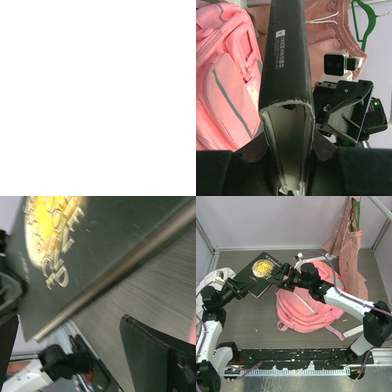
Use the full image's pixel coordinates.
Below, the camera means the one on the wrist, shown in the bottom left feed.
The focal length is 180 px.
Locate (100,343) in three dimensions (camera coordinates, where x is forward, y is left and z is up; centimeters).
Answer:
(50.5, -0.5, -13.9)

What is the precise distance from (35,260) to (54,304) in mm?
52

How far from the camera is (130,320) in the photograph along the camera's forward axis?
0.131 metres

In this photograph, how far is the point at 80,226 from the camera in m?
0.122

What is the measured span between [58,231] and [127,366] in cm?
36.9

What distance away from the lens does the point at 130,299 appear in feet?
1.393

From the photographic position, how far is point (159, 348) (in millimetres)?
89

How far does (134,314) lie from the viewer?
0.414 m

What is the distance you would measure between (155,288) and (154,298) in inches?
0.78

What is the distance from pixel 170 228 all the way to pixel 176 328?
28.0cm

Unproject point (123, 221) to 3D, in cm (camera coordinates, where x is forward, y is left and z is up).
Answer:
(10.1, -1.4, 4.0)

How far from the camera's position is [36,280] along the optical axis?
176 mm

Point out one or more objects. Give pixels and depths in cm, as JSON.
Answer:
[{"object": "book", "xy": [96, 241], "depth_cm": 11.4}]

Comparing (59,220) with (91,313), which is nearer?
(59,220)

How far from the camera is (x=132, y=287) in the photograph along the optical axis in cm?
42.3

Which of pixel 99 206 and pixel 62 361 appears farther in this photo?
pixel 62 361

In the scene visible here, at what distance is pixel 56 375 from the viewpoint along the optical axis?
43.8 centimetres

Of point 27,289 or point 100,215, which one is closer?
point 100,215
